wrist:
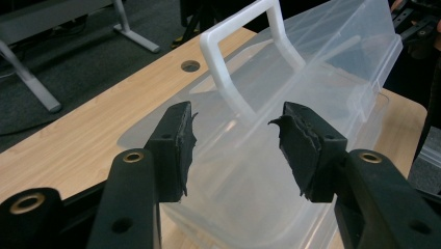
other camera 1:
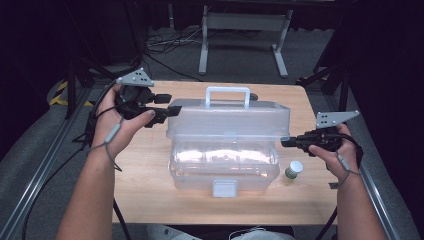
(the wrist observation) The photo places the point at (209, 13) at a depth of 1.472 m.
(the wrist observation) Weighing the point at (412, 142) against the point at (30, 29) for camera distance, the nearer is the point at (412, 142).
